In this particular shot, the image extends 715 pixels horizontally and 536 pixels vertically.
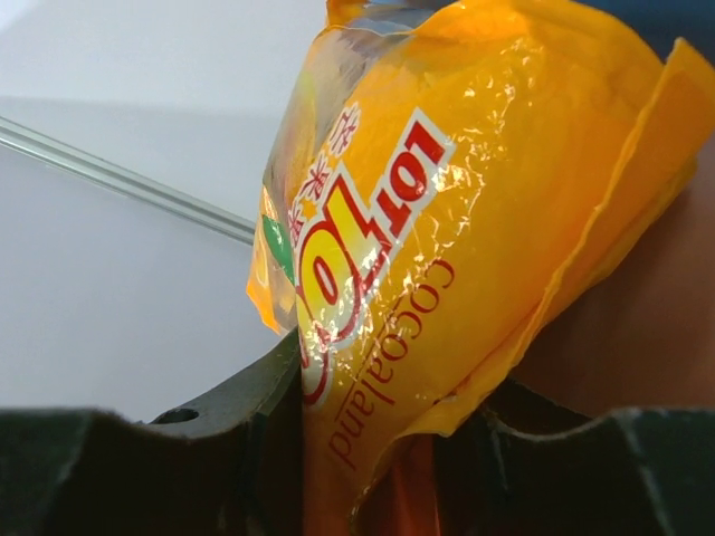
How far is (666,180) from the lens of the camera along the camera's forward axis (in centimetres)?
7.3

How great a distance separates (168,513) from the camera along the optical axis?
48 millimetres

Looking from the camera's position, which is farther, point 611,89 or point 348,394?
point 348,394

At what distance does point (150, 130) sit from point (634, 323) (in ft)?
2.030

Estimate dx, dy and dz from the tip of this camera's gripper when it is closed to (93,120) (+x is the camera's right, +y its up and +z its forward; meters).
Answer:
(-0.340, 0.206, 0.477)

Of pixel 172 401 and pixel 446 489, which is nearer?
pixel 446 489

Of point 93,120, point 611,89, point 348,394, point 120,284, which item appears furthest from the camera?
point 120,284

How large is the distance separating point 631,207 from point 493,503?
0.048 m

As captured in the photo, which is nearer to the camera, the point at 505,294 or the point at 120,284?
the point at 505,294

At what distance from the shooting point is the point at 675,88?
66 millimetres

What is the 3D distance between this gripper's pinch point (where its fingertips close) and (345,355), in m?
0.063

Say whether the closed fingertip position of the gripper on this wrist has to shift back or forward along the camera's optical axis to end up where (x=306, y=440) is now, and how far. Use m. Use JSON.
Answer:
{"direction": "back", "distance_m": 0.050}

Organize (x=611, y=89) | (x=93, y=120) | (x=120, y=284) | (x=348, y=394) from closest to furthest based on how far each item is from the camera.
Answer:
(x=611, y=89), (x=348, y=394), (x=93, y=120), (x=120, y=284)

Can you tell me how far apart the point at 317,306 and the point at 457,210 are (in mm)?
34

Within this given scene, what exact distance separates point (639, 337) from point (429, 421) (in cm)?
7.3

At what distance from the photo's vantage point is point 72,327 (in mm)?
695

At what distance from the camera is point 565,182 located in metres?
0.069

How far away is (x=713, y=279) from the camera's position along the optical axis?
10.8 centimetres

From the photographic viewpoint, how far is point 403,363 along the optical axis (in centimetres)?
8.2

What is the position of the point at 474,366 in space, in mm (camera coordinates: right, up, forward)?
(20, -17, 80)

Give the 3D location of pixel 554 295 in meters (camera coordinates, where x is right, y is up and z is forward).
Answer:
(0.031, -0.004, 0.073)

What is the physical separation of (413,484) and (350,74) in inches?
3.17

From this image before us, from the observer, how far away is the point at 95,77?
541 millimetres

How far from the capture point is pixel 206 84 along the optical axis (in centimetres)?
49.4

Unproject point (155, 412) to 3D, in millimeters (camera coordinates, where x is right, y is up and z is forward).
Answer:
(-294, -212, 716)

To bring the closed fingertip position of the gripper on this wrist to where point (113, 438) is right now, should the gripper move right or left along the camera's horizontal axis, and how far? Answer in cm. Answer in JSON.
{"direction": "left", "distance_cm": 2.4}

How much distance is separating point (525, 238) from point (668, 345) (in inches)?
2.74
